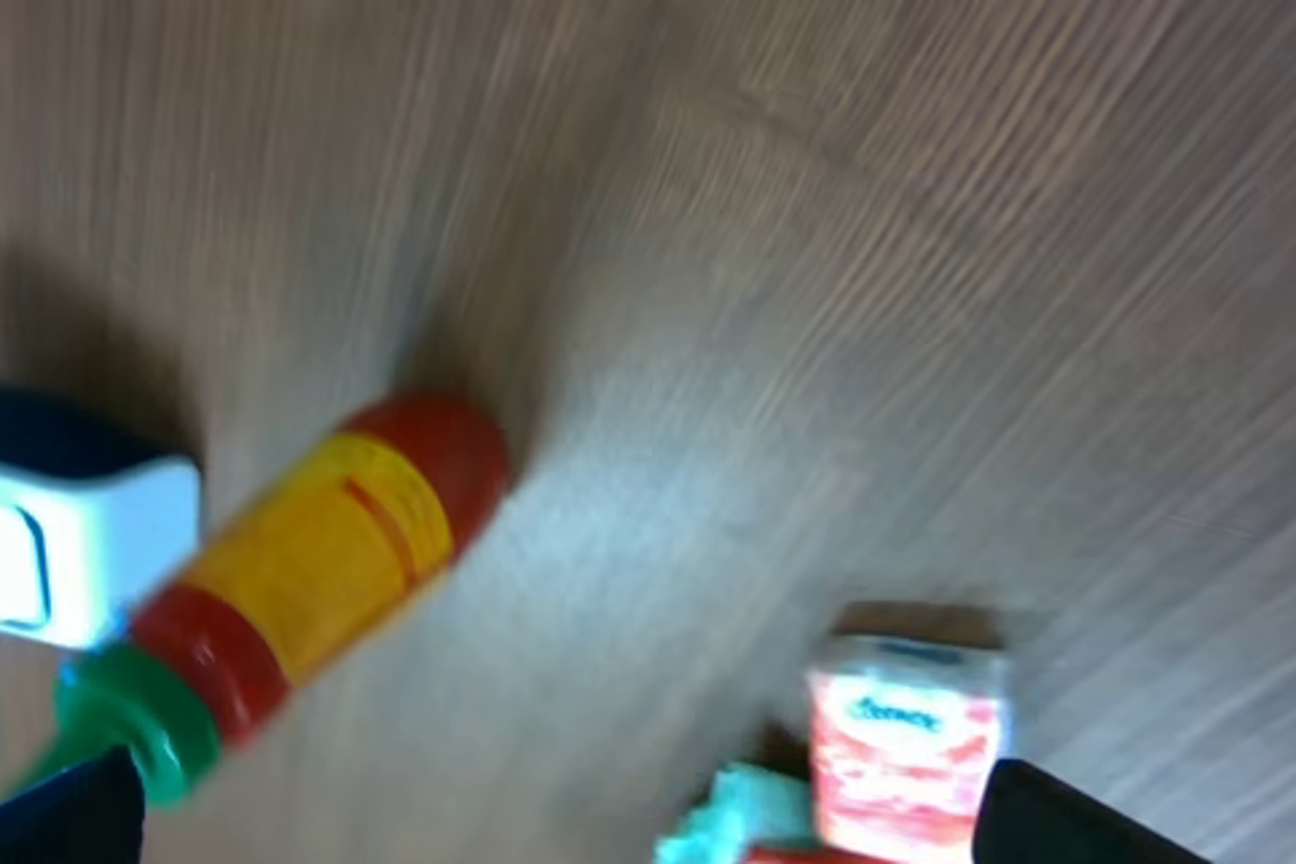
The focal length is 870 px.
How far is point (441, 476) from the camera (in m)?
0.272
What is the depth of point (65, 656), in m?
0.508
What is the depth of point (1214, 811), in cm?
26.1
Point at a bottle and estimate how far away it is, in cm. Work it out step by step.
Pixel: (366, 521)
Opposite edges: (206, 545), (319, 674)
Size in pixels = sqrt((319 - 206)**2 + (674 - 545)**2) = 171 px
Real size ~ 4.6 cm
Depth = focal length * real size / size in pixels = 870 * 4.6 / 171 = 23.4 cm
